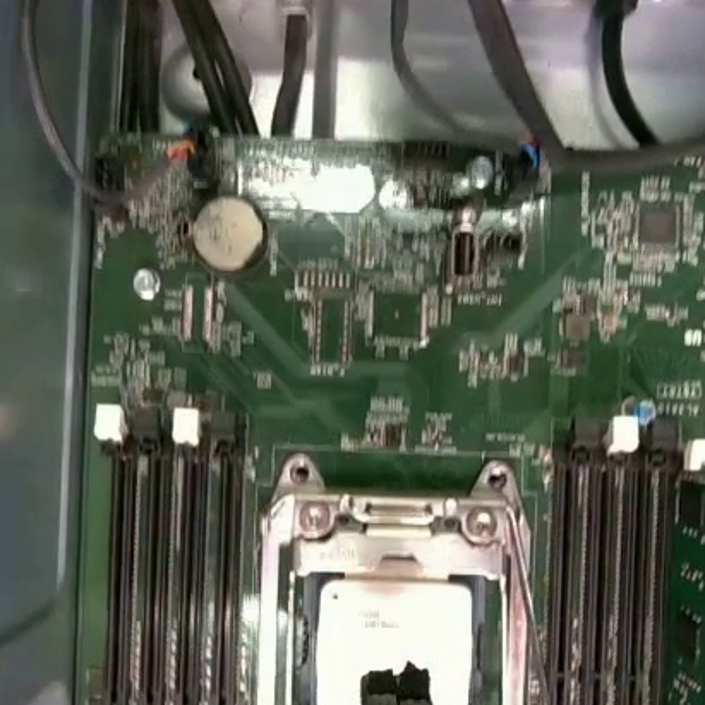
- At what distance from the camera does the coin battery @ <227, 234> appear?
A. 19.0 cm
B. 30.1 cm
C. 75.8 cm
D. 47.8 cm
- A
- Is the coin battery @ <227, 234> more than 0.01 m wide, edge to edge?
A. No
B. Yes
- B
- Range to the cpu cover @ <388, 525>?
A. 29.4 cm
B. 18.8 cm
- B
